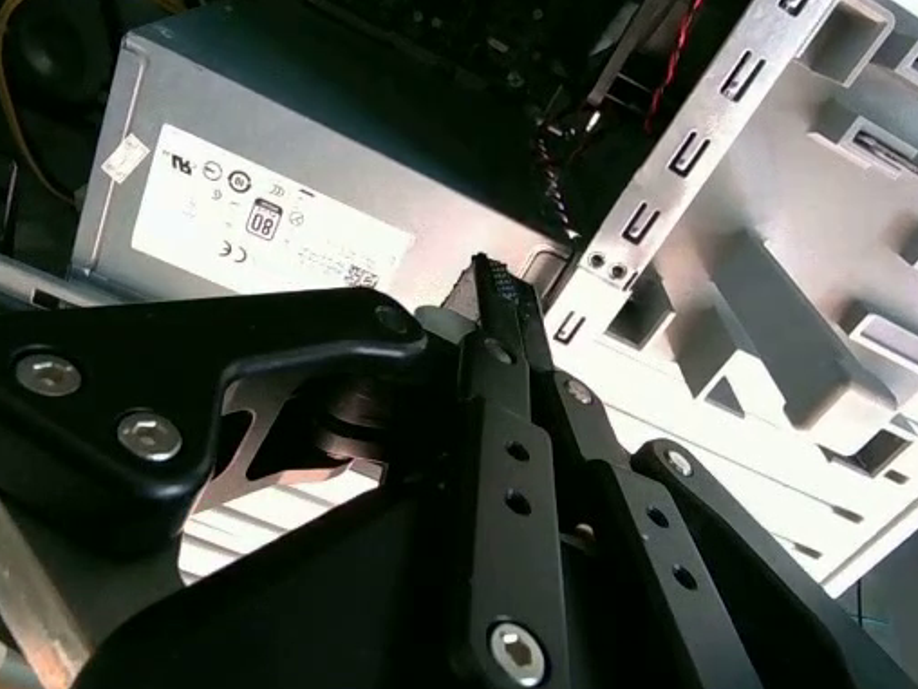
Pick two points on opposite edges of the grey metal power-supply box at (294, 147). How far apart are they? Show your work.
Real size ≈ 15.1 cm
Endpoints: (100, 141), (530, 155)
Apparent size = √((530 - 100)² + (155 - 141)²) = 430 px
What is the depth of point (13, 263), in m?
0.22
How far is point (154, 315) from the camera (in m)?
0.09
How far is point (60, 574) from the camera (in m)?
0.07
